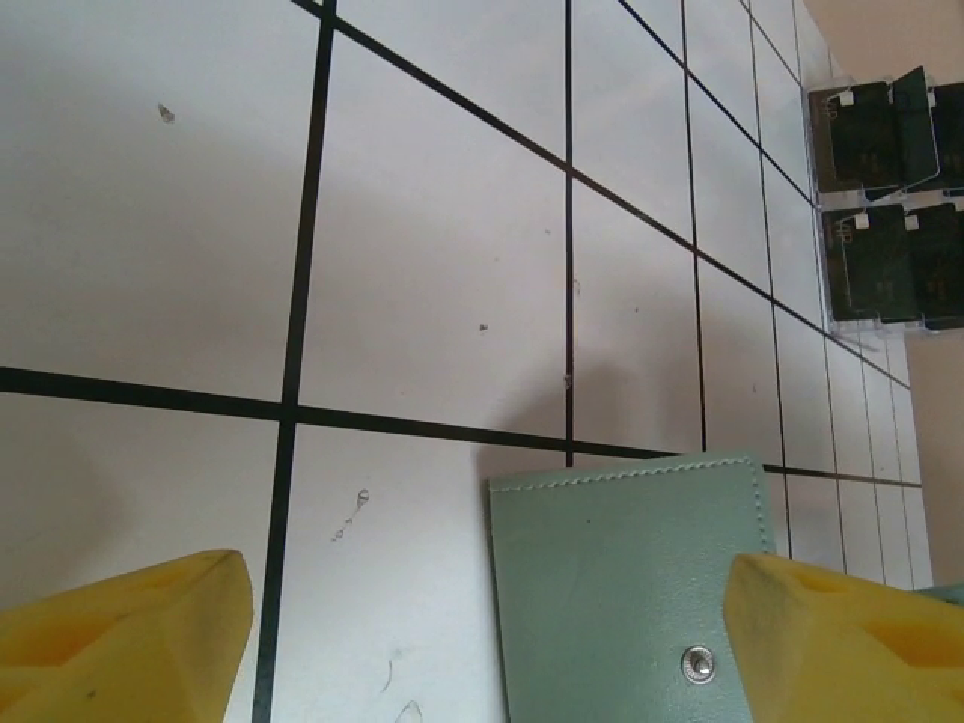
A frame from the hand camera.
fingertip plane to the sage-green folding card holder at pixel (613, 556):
50mm.
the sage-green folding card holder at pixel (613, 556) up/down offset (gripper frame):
43mm down.
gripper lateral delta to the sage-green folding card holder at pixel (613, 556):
34mm to the right.
